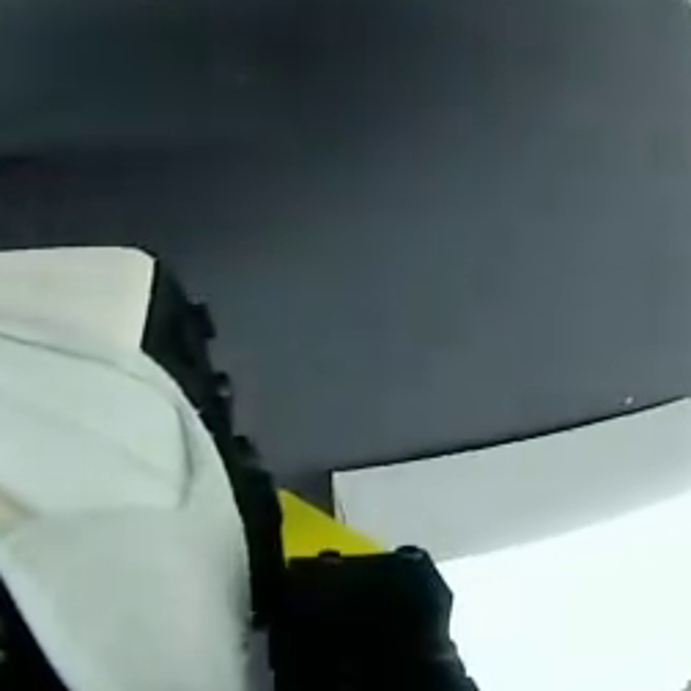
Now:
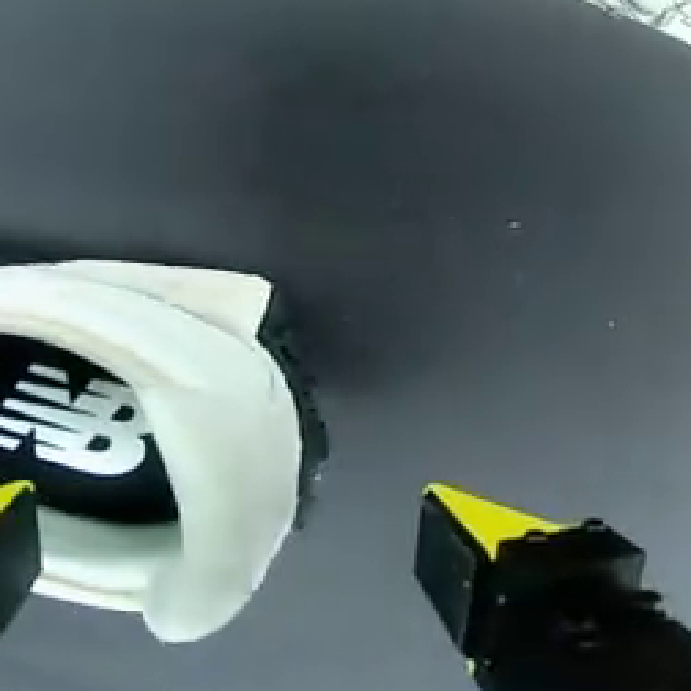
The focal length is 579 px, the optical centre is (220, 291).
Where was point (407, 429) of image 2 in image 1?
[223, 192]
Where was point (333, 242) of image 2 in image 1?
[160, 113]
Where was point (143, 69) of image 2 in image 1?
[54, 60]
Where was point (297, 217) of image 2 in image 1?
[141, 107]
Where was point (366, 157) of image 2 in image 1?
[166, 70]
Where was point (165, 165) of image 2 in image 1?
[75, 101]
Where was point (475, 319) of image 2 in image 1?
[241, 130]
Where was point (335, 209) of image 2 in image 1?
[158, 98]
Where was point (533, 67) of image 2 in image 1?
out of view
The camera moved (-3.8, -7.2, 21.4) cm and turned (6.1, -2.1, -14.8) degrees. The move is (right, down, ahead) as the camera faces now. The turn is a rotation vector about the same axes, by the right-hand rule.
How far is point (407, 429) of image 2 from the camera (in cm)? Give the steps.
Same point in image 1: (223, 192)
Lens distortion: too large to triangulate
Depth ≈ 19.7 cm
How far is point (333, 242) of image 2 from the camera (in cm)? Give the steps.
Same point in image 1: (160, 113)
Lens distortion: small
Corrected for the turn = (160, 113) rotated by (-6.1, 2.1, 14.8) degrees = (221, 172)
Shift in x = 221 - 333 = -112 px
Pixels from centre = 221 - 220 = 1 px
Depth = (focal length * move right - pixels from centre * move ahead) / shift = (579 * (-3.8) - 1 * 21.4) / (-112) = (-2200.2 - 21.4) / (-112) = -2221.6 / (-112) = 19.8 cm
